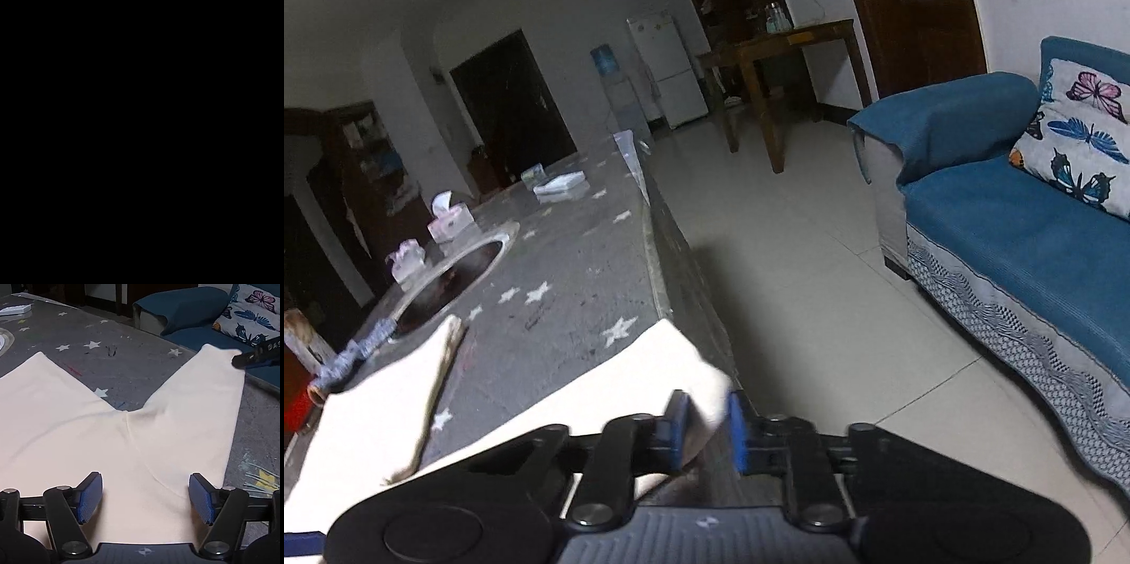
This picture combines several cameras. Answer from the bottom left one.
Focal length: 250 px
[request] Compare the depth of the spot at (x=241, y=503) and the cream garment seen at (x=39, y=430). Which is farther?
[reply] the cream garment seen at (x=39, y=430)
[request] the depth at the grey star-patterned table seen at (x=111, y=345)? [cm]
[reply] 38.8 centimeters
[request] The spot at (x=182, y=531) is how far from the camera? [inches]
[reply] 6.0 inches
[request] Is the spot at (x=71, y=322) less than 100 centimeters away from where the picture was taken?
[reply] yep
